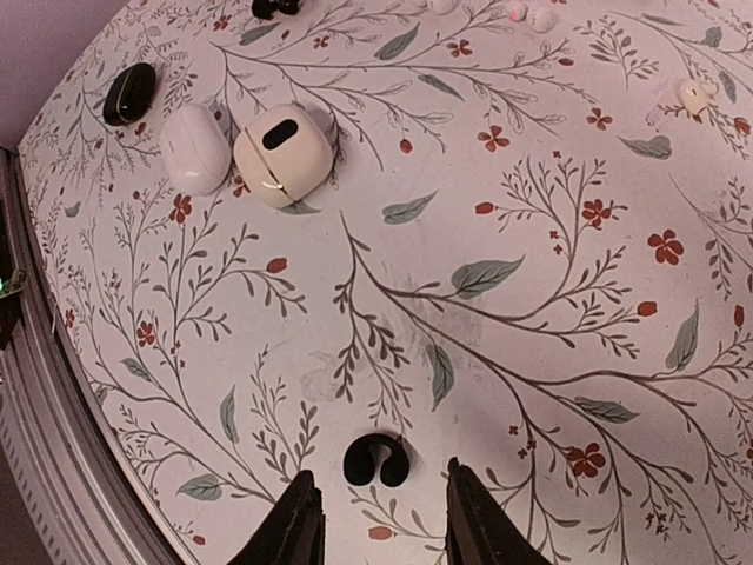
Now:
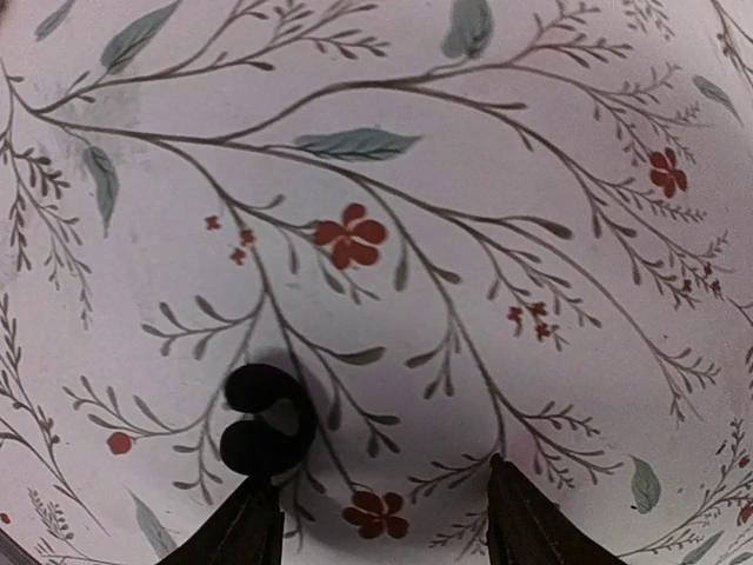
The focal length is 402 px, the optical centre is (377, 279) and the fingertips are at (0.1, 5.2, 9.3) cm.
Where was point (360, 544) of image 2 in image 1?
out of view
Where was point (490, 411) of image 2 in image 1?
out of view
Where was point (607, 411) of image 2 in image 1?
out of view
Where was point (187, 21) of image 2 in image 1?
[525, 284]
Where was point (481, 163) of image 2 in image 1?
[662, 434]
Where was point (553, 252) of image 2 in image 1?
[680, 489]
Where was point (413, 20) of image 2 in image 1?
[656, 336]
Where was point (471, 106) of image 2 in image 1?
[668, 400]
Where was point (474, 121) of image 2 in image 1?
[667, 410]
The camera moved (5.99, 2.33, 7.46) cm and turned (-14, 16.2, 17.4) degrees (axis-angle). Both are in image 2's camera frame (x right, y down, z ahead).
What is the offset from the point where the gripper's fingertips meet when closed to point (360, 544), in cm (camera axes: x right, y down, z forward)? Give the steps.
Same point in image 1: out of view, so can't triangulate
Depth by eye ≈ 9.6 cm
Right of the camera ≈ -0.5 cm
Down from the camera ≈ 7.4 cm
From the fingertips = (right, down, depth) - fingertips = (-0.5, 7.4, 9.6) - (0.1, 5.2, 9.3) = (-0.6, 2.2, 0.3) cm
Between the fingers? no
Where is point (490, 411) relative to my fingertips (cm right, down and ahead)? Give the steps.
Same point in image 1: out of view, so can't triangulate
Depth by eye ≈ 9.3 cm
Right of the camera ≈ 2.8 cm
Down from the camera ≈ 3.2 cm
From the fingertips = (right, down, depth) - fingertips = (2.8, 3.2, 9.3) - (0.1, 5.2, 9.3) = (2.7, -2.0, 0.0) cm
Between the fingers? maybe
